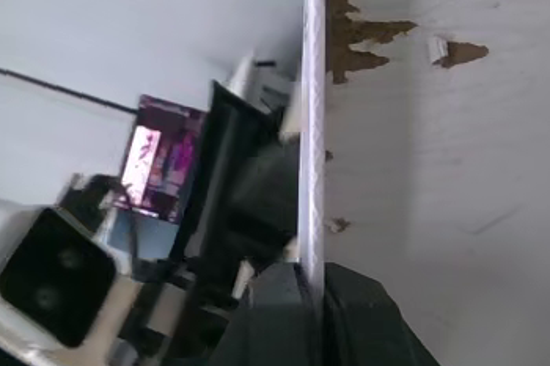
Q: What would you say the width of the dark phone is (centimetres)? No need to be exact.
A: 3 centimeters.
Q: What's the camera's distance to the dark phone (centimetres)? No need to be exact.
A: 21 centimeters.
